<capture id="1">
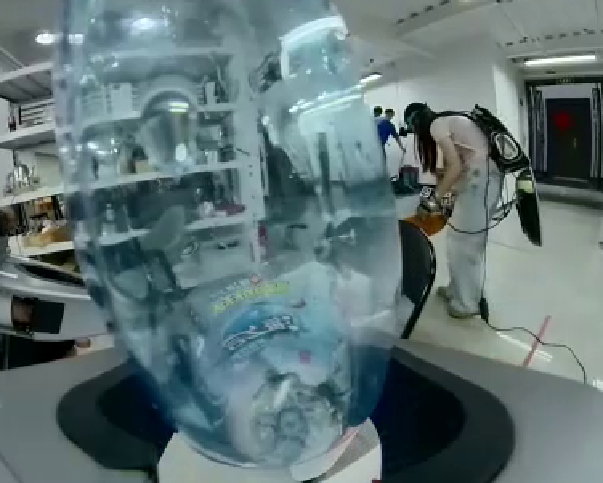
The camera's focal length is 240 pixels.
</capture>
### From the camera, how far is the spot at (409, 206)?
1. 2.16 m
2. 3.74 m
2.

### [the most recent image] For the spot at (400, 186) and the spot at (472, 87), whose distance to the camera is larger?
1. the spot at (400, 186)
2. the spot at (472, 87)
1.

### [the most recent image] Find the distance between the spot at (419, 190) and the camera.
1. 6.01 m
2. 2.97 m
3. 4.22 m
3.

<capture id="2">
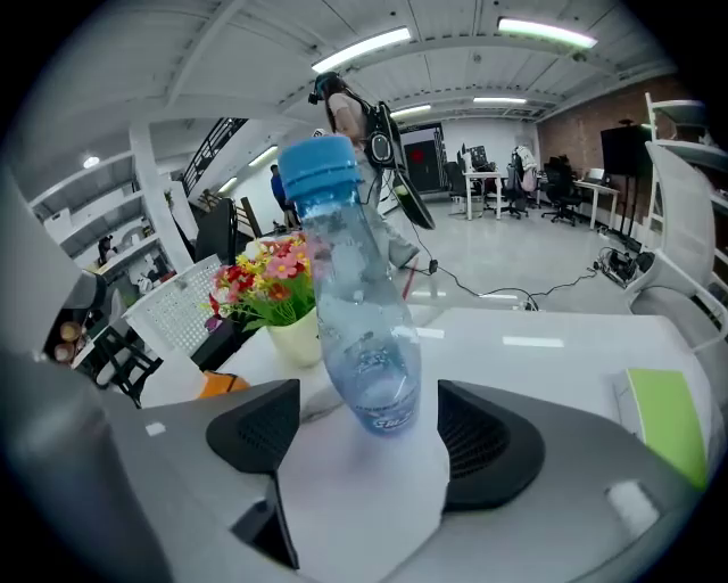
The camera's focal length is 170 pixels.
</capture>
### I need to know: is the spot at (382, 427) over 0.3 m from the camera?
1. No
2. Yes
1.

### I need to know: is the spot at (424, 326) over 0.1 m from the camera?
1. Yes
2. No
1.

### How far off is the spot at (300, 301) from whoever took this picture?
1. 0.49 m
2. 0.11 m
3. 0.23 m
3.

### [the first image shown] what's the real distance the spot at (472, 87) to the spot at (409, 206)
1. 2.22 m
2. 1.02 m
1.

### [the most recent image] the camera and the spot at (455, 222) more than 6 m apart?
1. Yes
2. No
2.

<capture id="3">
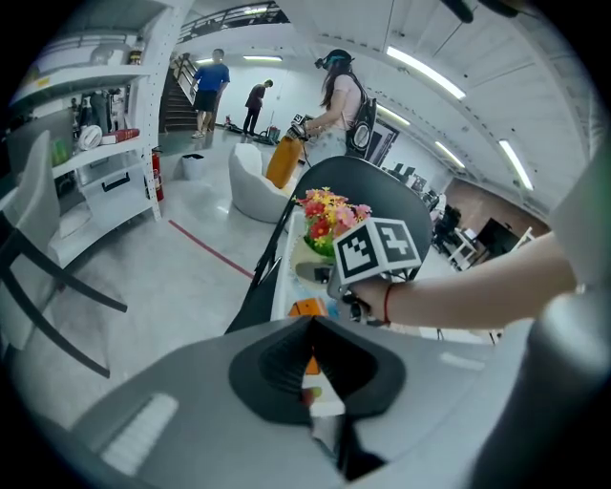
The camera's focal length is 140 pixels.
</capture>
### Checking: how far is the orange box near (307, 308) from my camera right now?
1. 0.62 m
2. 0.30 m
2.

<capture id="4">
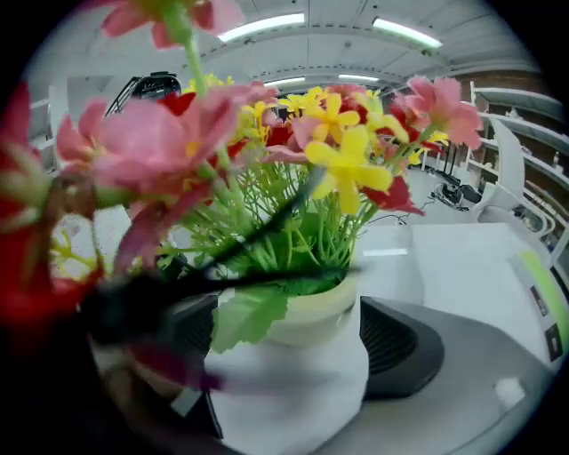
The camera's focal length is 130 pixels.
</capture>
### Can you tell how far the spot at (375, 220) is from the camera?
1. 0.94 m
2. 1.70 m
1.

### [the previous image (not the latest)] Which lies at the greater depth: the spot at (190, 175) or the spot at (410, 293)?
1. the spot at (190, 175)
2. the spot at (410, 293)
1.

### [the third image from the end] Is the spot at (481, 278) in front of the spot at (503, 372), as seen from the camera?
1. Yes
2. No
2.

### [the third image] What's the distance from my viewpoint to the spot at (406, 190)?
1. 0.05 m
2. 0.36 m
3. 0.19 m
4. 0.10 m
2.

